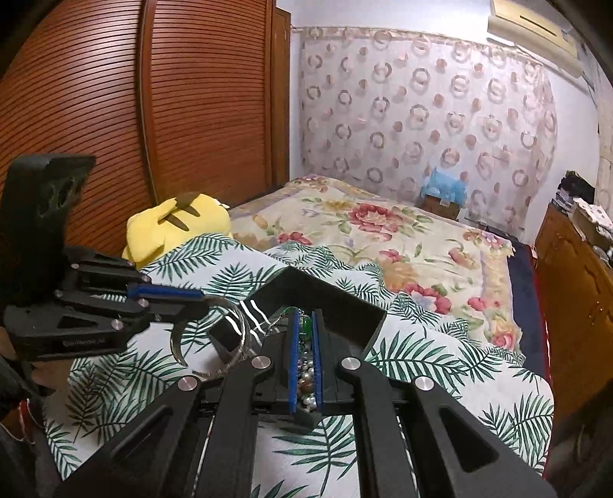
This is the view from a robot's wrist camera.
box (x, y)	x=345, y=310
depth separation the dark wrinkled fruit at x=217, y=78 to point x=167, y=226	no dark wrinkled fruit visible
measured depth of point x=456, y=142	139.5 cm
point x=504, y=244 to point x=158, y=277 straight line	144.6 cm
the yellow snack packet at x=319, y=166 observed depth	not in this picture
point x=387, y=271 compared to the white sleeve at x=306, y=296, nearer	not in frame
